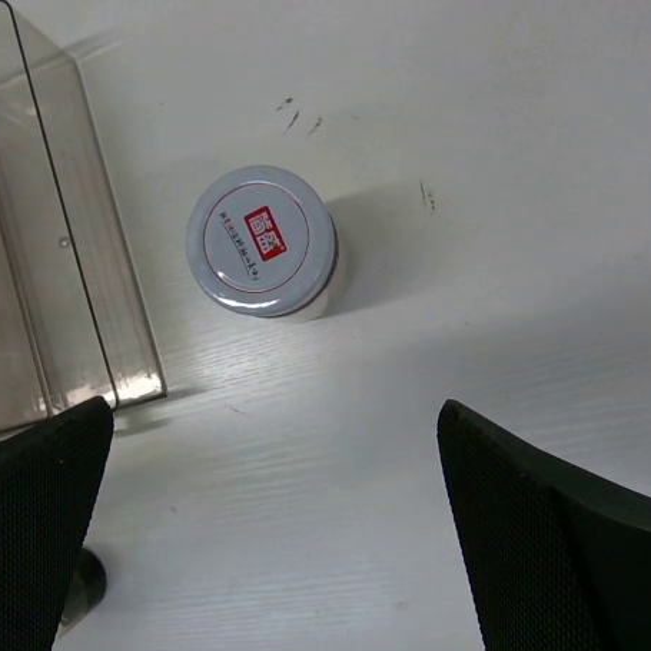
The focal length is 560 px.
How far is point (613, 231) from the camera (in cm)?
28.9
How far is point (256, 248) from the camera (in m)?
0.23
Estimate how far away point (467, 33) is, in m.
0.30
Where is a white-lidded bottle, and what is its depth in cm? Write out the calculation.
Position in the image: (263, 251)
Opposite edges: (188, 243), (338, 243)
Size in pixels = 338 − 188 = 150 px
Actual size ≈ 6.2 cm
Distance from the camera = focal length × actual size ÷ size in pixels = 560 × 6.2 ÷ 150 = 23.1 cm
